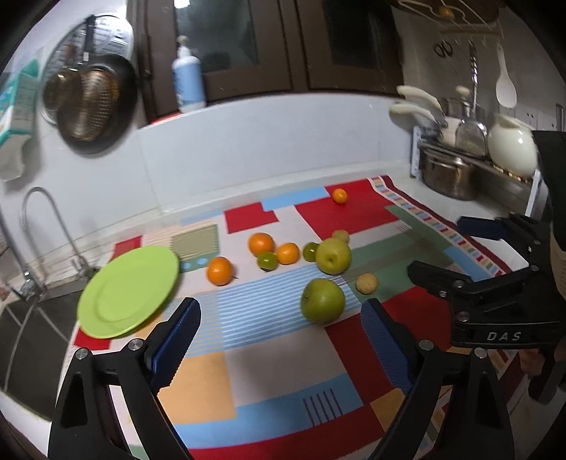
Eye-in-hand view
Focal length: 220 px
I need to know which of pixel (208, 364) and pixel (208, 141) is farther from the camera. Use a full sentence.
Of the two, pixel (208, 364) and pixel (208, 141), the farther is pixel (208, 141).

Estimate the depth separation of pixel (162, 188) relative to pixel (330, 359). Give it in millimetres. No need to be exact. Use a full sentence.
The range offset of pixel (162, 188) beyond pixel (330, 359) is 233 mm.

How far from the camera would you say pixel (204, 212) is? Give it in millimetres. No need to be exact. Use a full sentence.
Relative to the camera, pixel (204, 212) sits at a depth of 468 mm.

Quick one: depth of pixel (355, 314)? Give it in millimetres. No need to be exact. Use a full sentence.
Pixel (355, 314) has a depth from the camera of 232 mm.

